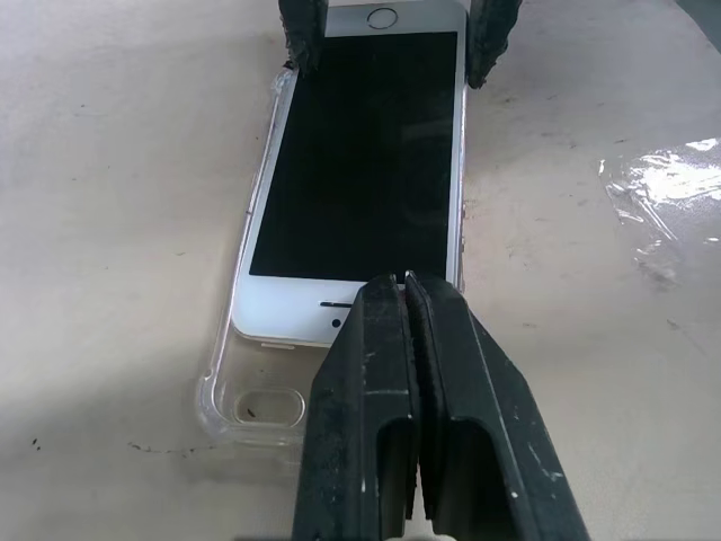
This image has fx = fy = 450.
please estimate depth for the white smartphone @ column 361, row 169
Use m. 0.123
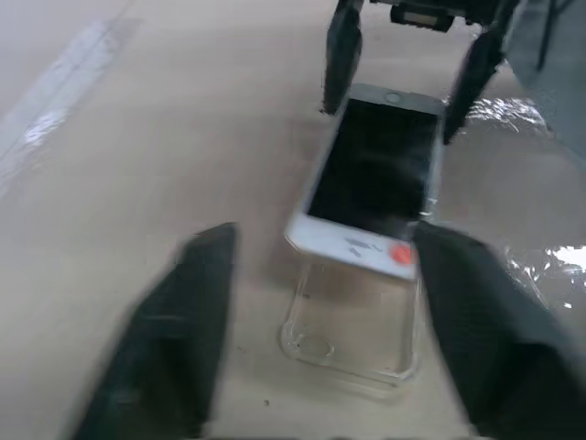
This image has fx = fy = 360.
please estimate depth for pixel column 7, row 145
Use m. 0.247
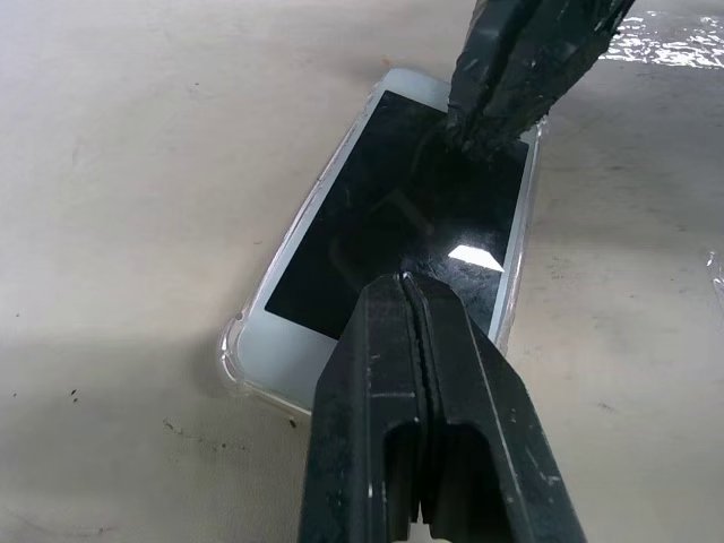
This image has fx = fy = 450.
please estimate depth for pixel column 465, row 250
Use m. 0.116
